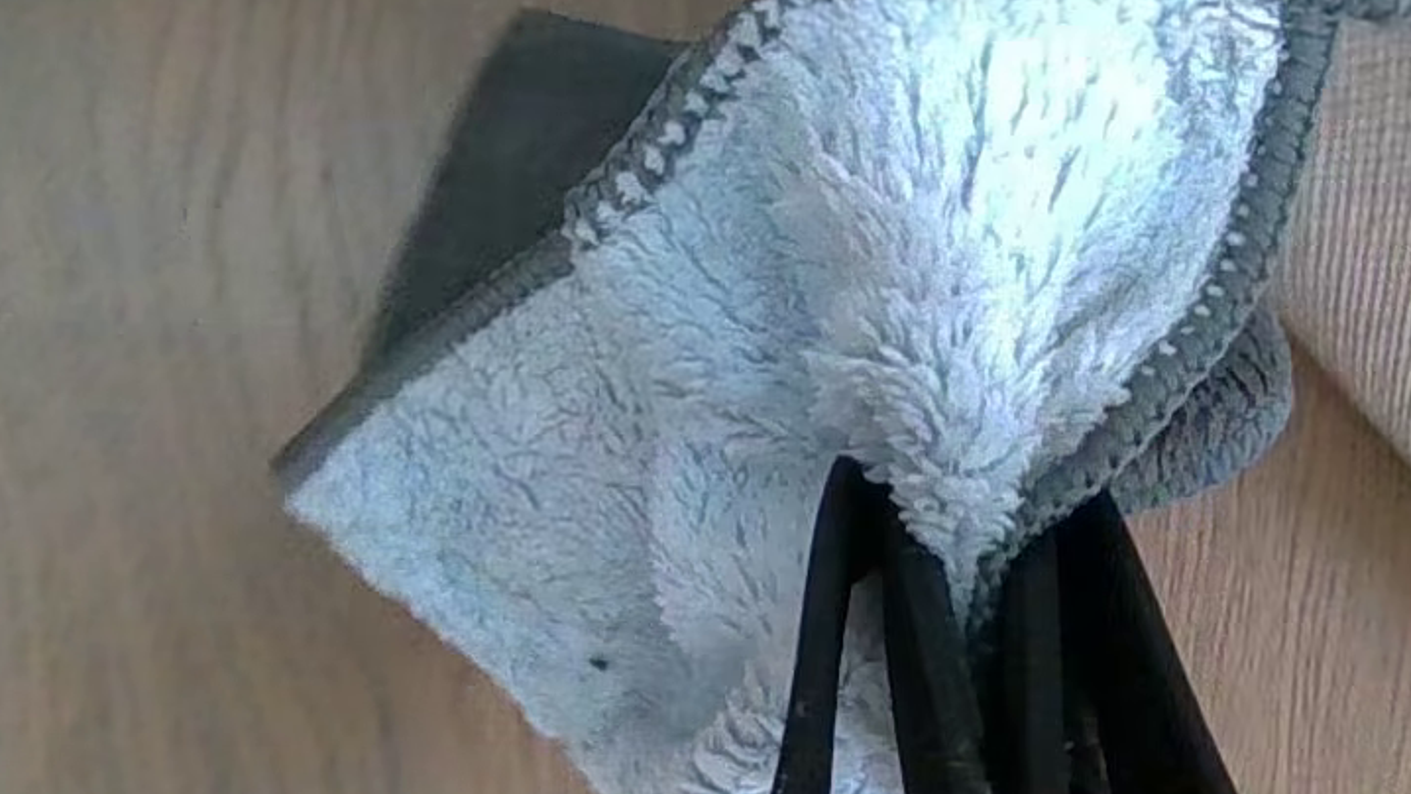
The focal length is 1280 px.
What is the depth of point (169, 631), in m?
0.249
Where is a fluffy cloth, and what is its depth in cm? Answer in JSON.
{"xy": [899, 260], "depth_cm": 9.9}
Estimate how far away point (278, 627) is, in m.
0.255
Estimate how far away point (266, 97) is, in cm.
24.6
